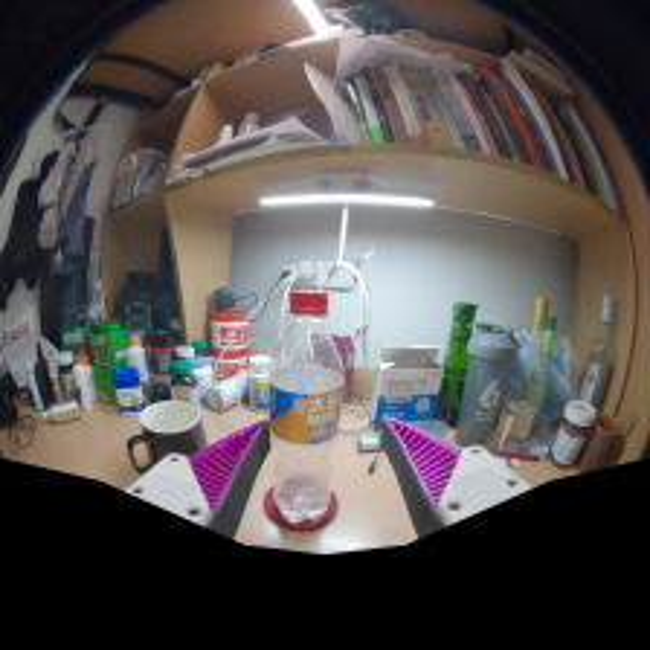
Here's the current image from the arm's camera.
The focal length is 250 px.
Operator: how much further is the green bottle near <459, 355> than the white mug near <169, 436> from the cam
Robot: 22.5 centimetres
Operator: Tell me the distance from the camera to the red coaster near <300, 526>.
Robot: 20.9 centimetres
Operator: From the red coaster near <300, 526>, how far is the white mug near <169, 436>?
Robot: 17.7 centimetres
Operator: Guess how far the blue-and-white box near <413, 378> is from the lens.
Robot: 44.4 centimetres
